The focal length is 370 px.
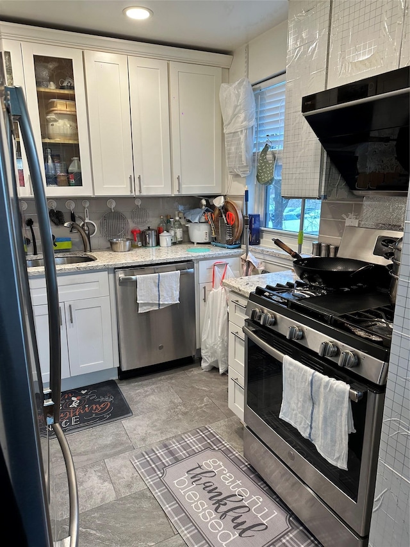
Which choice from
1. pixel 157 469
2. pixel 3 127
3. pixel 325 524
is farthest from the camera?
pixel 157 469

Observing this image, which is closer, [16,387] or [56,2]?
[16,387]

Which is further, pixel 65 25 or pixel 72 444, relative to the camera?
pixel 65 25

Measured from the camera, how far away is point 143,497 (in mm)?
1766

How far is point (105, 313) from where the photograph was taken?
8.74 ft

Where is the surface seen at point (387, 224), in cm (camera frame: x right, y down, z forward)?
(90, -24, 180)

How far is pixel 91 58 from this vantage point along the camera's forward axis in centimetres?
264

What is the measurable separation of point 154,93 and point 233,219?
1169 mm

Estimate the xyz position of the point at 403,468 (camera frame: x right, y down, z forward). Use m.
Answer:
(0.56, 0.55, 1.04)

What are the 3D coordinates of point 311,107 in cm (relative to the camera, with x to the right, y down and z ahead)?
(47, -73, 162)

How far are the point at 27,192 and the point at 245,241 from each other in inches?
66.9

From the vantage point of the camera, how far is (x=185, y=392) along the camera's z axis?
2.65 m

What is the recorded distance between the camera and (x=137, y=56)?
278 cm

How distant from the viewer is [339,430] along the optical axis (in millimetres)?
1260

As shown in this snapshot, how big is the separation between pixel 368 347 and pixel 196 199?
2.58 metres

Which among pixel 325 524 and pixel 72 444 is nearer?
pixel 325 524

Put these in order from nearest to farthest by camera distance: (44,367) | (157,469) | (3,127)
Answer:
(3,127) < (157,469) < (44,367)

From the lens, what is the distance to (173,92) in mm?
2945

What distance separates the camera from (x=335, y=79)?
1742 mm

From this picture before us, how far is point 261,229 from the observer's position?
3.09 meters

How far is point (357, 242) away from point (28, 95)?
2353mm

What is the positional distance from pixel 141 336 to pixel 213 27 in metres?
2.30

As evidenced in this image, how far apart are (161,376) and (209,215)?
57.1 inches
